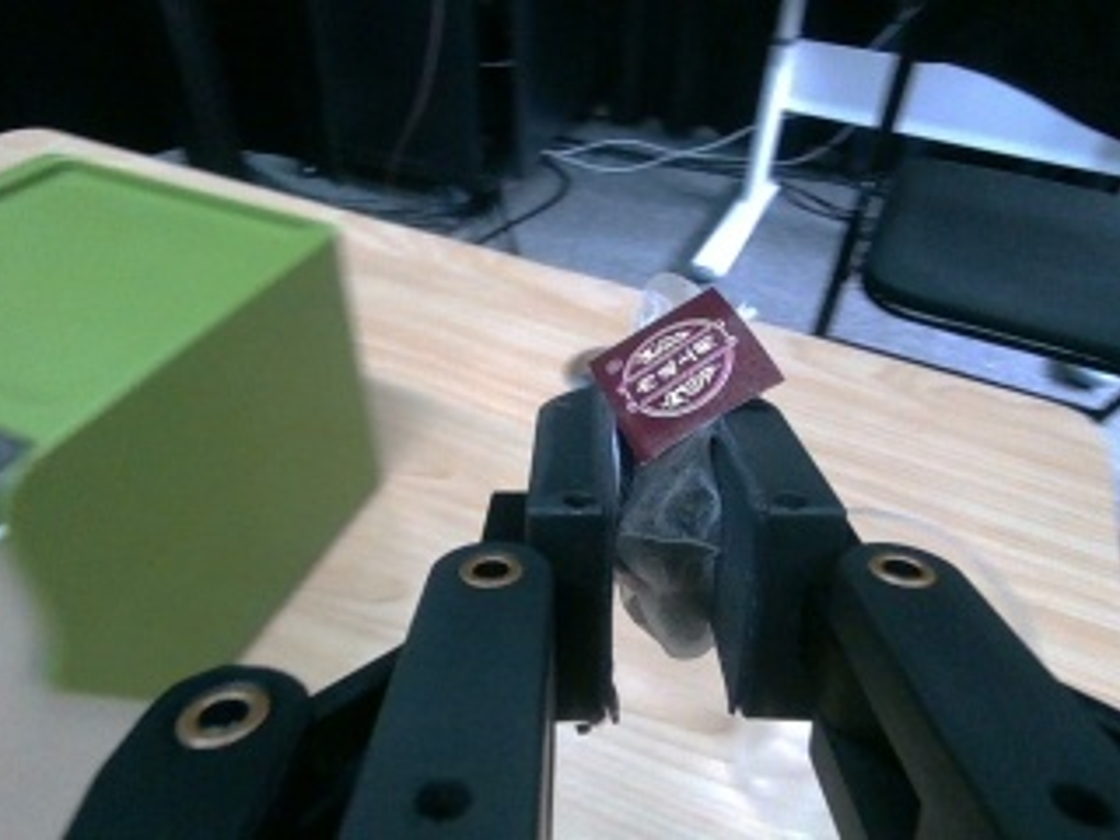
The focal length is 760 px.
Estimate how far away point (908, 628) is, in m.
0.06
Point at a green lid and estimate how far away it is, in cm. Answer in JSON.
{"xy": [99, 351], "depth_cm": 21.1}
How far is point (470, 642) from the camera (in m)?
0.06
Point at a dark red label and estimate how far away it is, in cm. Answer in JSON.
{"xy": [687, 372], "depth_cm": 9.5}
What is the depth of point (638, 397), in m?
0.10
